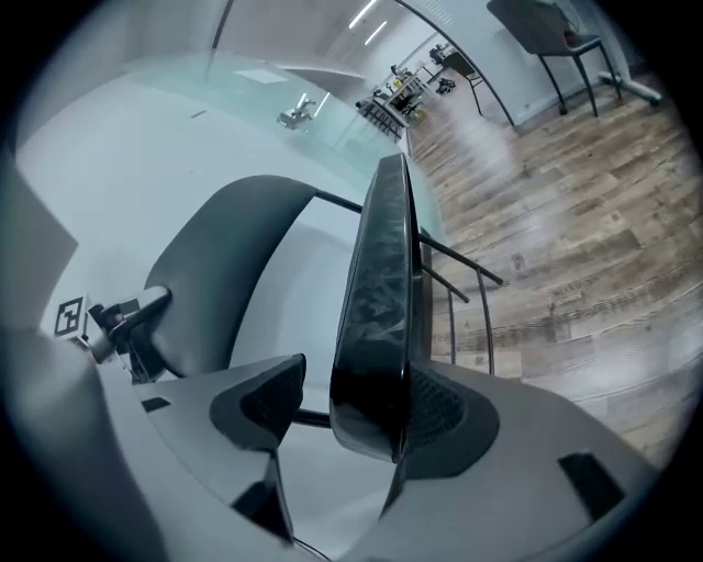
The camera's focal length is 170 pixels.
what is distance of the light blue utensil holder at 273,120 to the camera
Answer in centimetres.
light blue utensil holder not visible
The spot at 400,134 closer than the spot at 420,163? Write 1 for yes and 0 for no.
0
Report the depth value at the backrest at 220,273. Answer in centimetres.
21.8
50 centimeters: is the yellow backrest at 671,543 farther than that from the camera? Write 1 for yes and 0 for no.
can't see any yellow backrest
